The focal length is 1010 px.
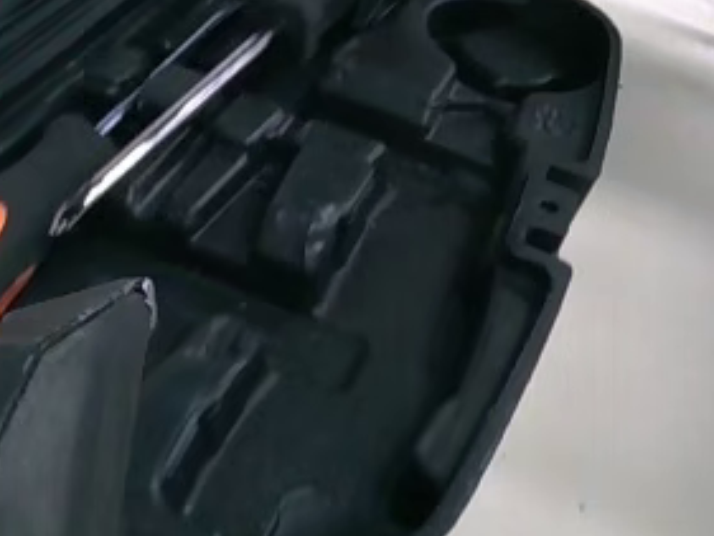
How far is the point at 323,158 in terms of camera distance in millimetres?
249

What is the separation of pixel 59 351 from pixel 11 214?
14.3cm

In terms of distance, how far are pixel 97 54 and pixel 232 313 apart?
3.34 inches

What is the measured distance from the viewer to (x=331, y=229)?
23.3 cm

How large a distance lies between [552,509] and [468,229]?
0.08 metres

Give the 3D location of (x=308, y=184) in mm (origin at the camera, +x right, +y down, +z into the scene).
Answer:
(-11, -20, 240)

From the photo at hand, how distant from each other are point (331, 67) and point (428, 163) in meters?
0.04

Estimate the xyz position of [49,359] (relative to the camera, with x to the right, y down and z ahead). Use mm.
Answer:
(-23, 7, 78)

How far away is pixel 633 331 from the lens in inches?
9.97

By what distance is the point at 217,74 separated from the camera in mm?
262

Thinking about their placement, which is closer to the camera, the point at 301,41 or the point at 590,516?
the point at 590,516

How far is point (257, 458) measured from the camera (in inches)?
7.72

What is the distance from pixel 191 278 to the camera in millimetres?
232

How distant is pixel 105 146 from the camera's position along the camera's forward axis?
0.24 meters

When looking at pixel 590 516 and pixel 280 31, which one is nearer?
pixel 590 516

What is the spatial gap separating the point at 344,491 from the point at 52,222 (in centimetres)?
8.6

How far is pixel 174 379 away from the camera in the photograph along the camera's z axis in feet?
0.64

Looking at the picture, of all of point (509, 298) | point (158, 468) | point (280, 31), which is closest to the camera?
point (158, 468)

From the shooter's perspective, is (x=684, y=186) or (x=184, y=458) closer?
(x=184, y=458)

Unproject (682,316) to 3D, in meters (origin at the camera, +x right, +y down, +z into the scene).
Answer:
(0.086, 0.013, 0.260)

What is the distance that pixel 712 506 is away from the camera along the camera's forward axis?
0.22 m

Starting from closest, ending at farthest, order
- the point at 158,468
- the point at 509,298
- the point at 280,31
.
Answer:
the point at 158,468, the point at 509,298, the point at 280,31

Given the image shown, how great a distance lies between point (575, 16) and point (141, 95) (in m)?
0.15
